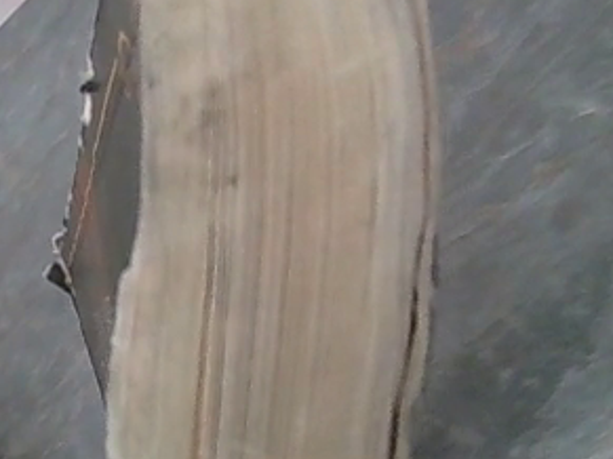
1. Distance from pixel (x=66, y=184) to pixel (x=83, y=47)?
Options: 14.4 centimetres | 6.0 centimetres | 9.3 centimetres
9.3 centimetres
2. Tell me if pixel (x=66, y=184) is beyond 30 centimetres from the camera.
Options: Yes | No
Yes
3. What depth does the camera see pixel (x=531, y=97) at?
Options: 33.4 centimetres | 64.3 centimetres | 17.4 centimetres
33.4 centimetres
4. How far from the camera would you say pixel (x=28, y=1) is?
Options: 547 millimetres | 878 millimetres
547 millimetres
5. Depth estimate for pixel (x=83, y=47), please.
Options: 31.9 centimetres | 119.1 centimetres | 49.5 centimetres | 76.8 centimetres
49.5 centimetres
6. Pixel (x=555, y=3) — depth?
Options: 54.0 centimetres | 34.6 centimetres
34.6 centimetres
